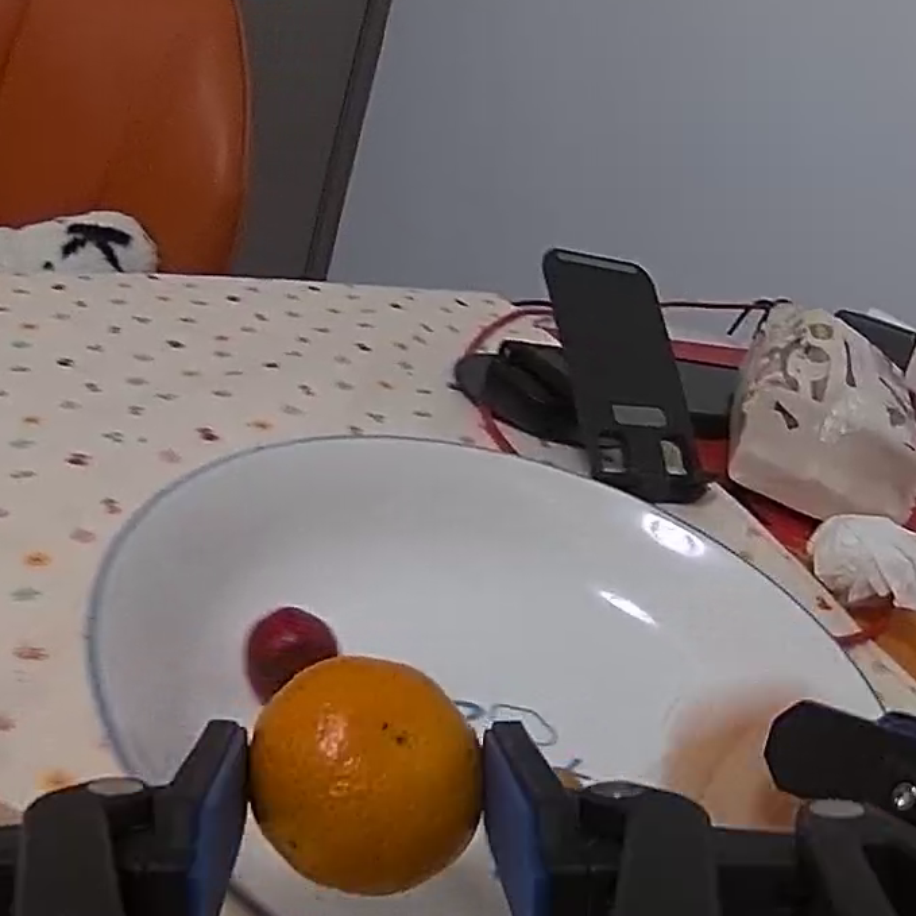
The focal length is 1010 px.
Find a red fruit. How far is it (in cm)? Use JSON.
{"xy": [286, 637], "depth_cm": 24.0}
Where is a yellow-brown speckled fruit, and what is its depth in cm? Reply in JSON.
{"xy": [362, 783], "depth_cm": 14.2}
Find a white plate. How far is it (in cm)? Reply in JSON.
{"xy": [541, 594], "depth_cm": 30.5}
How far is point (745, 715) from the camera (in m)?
0.255
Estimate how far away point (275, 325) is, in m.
0.481
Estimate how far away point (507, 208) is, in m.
1.404
